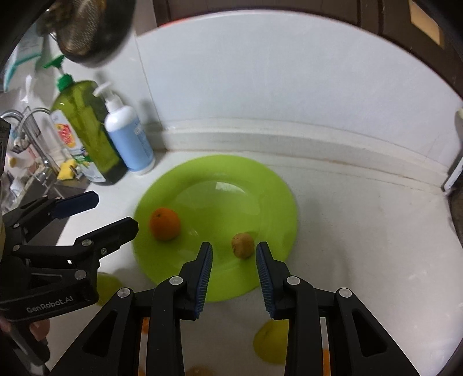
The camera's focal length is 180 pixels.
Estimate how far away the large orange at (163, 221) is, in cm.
21.7
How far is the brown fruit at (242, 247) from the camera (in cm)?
19.3
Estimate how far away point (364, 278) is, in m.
0.163
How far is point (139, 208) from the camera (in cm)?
23.6
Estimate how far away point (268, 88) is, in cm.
22.9
